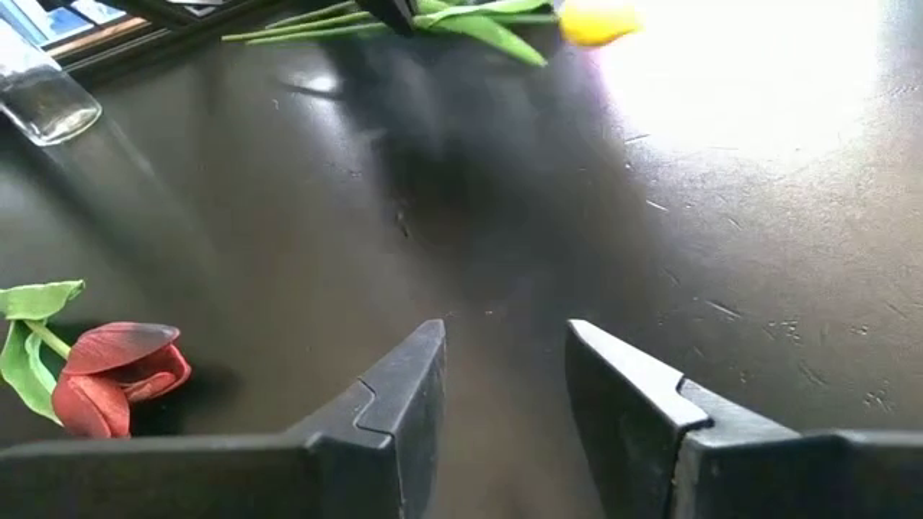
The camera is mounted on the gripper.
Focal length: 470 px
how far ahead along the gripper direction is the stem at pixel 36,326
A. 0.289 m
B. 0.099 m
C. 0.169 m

B.

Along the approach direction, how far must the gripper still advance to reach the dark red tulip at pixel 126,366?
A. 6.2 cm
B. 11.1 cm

A.

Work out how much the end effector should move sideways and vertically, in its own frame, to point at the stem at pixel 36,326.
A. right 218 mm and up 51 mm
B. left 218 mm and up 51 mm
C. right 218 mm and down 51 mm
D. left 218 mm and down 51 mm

D.

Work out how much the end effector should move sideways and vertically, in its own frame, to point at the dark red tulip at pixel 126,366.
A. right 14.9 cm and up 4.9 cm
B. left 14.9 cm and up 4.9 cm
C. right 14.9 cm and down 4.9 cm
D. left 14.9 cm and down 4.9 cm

D.

